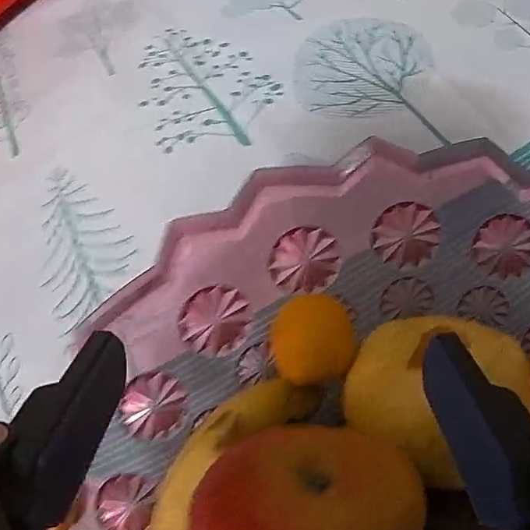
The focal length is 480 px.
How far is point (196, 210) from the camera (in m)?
0.260
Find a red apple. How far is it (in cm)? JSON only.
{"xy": [303, 519], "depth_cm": 10.1}
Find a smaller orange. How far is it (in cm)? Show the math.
Location: (312, 340)
Edges: (301, 295), (321, 382)
Apparent span = √((321 − 301)² + (382 − 295)²) = 89 px
True span ≈ 3.3 cm
Depth = focal length × true span ÷ apparent span = 480 × 3.3 ÷ 89 = 17.8 cm
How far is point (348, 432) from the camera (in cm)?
12.8
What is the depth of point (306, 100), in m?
0.283
